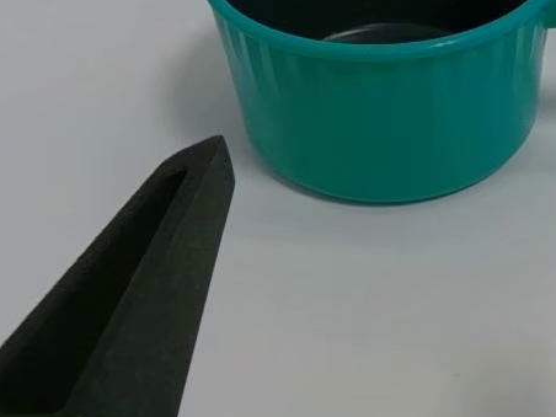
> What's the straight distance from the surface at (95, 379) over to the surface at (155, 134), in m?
0.228 m
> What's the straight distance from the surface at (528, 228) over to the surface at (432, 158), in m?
0.038 m
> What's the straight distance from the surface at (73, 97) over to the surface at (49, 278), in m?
0.095 m
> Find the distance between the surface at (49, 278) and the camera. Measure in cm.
26.0 cm
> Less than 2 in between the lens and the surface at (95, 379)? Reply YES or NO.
NO
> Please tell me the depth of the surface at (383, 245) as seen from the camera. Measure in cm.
24.7 cm
